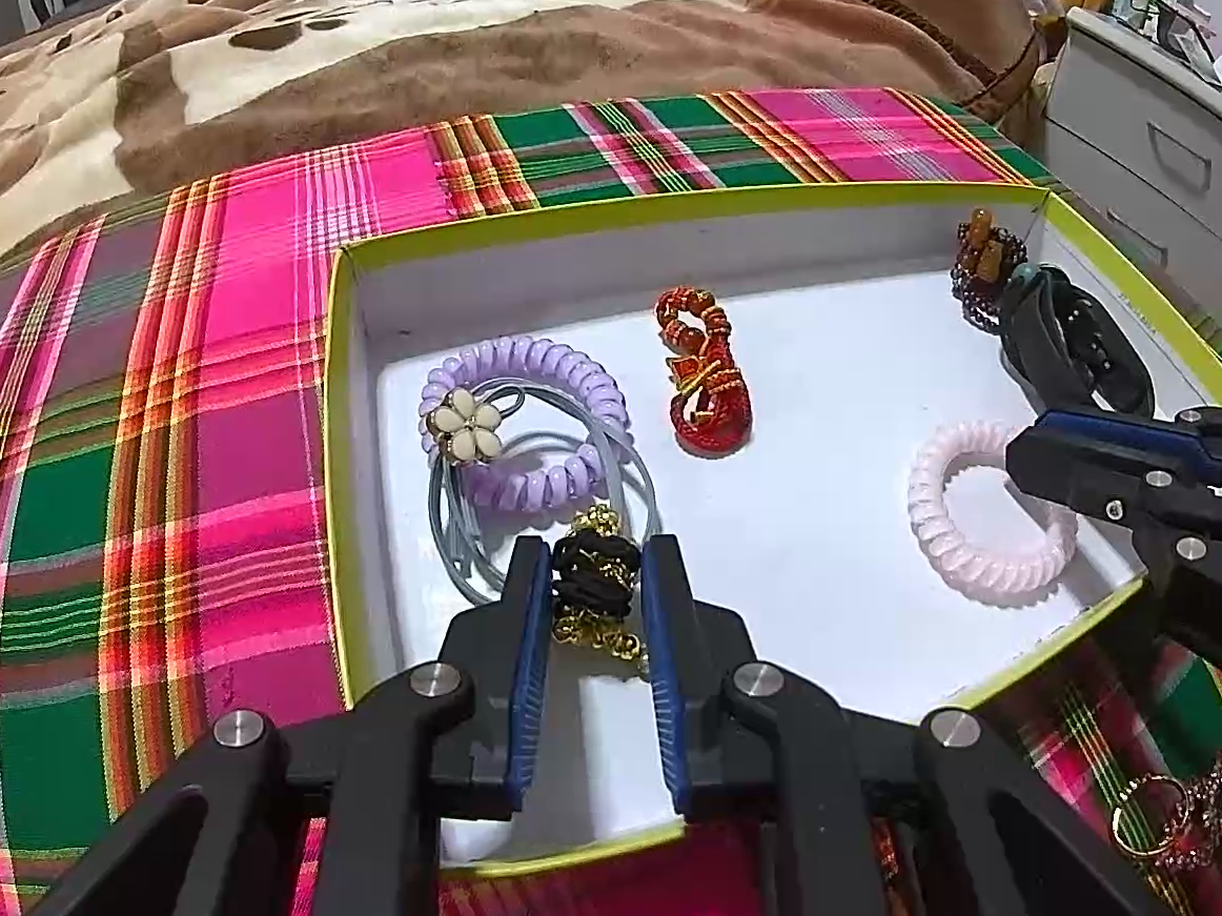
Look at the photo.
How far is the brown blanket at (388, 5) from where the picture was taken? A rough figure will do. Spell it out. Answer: sixty centimetres
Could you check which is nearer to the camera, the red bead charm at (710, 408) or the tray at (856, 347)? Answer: the red bead charm
